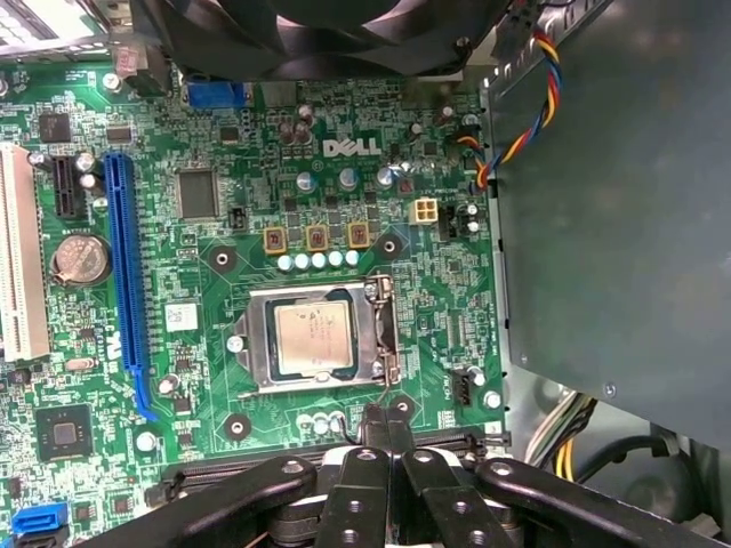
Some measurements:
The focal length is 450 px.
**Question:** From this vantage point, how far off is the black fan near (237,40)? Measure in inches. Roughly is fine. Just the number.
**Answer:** 5

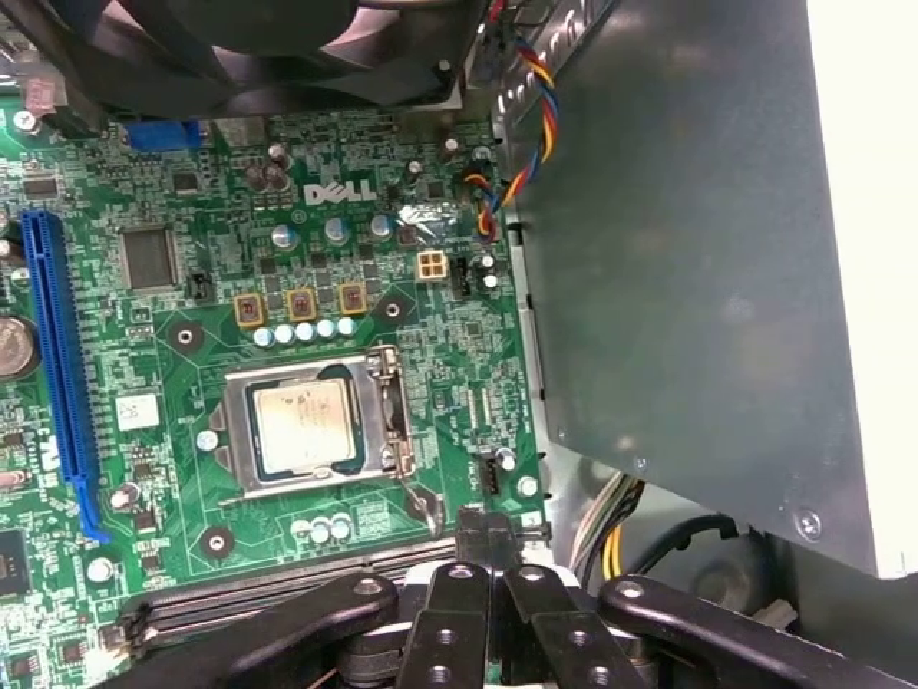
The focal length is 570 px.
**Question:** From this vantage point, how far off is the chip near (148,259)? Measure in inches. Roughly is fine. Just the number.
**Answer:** 8

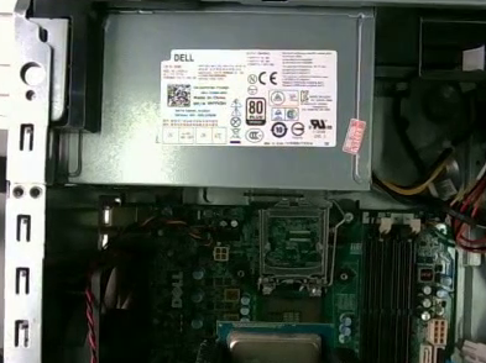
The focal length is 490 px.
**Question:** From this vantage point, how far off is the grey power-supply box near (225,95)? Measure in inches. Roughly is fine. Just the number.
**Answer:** 9

